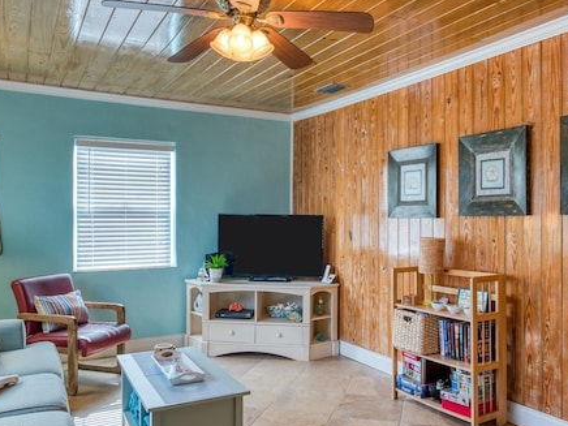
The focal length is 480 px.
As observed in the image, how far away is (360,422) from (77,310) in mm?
2385

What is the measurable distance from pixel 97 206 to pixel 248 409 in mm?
2422

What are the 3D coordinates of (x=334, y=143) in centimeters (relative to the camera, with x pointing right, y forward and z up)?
(51, 477, 69)

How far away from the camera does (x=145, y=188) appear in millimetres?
4800

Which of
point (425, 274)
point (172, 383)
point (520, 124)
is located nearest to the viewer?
point (172, 383)

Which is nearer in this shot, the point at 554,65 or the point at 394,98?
the point at 554,65

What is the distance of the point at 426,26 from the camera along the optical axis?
2.83 meters

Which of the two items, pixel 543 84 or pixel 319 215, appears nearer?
pixel 543 84

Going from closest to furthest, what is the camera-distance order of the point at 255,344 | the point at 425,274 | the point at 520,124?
the point at 520,124 → the point at 425,274 → the point at 255,344

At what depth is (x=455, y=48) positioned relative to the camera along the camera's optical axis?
3.18m

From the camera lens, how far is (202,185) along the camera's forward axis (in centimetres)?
504

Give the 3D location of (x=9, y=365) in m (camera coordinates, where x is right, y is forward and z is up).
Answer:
(-1.58, 2.89, -0.88)

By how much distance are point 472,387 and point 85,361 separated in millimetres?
3324

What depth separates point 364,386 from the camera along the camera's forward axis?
3.74m

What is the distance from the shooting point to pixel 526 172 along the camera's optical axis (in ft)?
9.40

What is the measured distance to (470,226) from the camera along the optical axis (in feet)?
10.8

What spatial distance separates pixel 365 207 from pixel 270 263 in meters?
1.11

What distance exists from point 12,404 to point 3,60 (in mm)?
2592

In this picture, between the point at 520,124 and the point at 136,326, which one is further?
the point at 136,326

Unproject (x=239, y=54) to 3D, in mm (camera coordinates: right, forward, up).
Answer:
(-211, 2291, 758)

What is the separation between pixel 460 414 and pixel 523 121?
189 centimetres

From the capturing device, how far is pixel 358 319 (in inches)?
174

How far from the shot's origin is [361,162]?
14.4 feet
